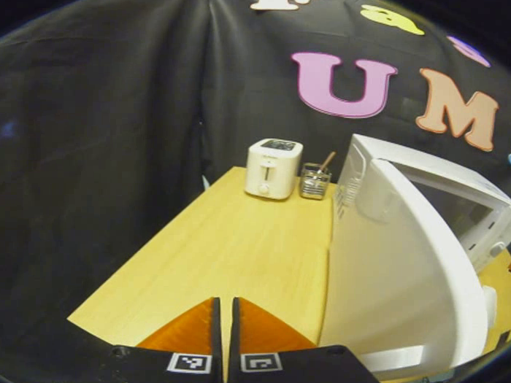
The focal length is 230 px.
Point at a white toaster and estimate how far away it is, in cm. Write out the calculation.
Position in the image: (272, 168)
Edge pixels: (246, 164), (296, 173)
Size in pixels = sqrt((296 - 246)^2 + (173 - 164)^2) = 51 px
Actual size ≈ 13.3 cm
Depth = focal length * actual size / size in pixels = 230 * 13.3 / 51 = 60.0 cm
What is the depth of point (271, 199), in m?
0.650
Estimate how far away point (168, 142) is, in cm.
69.6
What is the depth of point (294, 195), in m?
0.682
